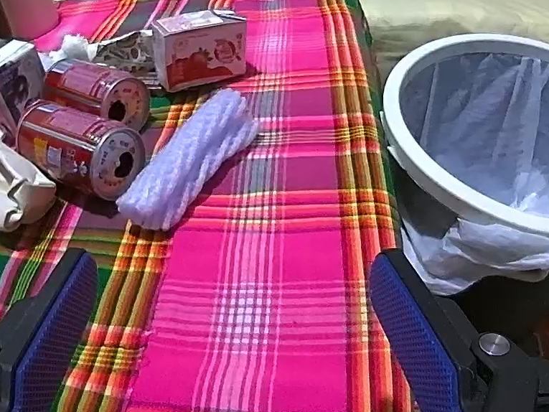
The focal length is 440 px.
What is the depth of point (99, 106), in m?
0.302
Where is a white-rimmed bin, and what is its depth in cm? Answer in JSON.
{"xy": [533, 161], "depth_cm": 38.2}
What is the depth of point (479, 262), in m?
0.222
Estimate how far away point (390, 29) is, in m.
0.588
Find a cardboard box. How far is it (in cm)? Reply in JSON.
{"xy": [198, 47], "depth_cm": 34.0}
